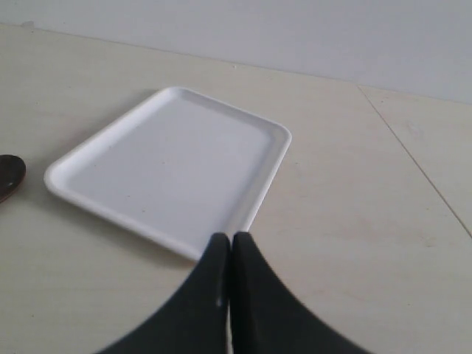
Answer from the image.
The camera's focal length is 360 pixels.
Q: How deep is the tray @ (169, 169) relative to the fingertips, in the gripper's pointing direction?
A: For the fingertips to be even with the tray @ (169, 169), the arm must advance 0.263 m.
Q: Does the tray @ (169, 169) appear on the right-hand side relative to the gripper? Return a boolean.
A: False
